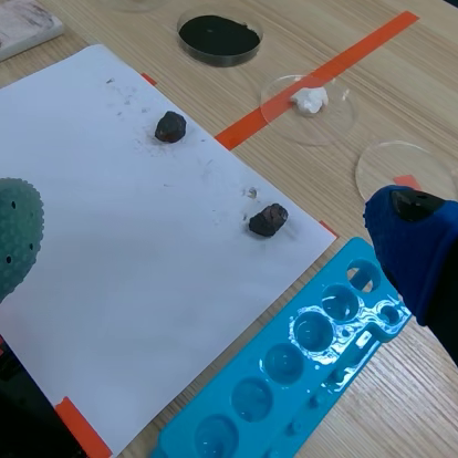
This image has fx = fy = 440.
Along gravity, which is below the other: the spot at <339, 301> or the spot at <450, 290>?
It's the spot at <339, 301>.
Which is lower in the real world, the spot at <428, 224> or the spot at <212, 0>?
It's the spot at <212, 0>.
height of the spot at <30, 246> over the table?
Its height is 18.1 centimetres.
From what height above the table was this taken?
The camera is at 28.4 centimetres.
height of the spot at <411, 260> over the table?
Its height is 19.8 centimetres.
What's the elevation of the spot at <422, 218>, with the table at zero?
Its height is 20.7 centimetres.
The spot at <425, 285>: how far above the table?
It's 19.9 centimetres up.
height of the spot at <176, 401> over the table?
It's 0.0 centimetres up.
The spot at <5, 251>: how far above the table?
Its height is 18.8 centimetres.
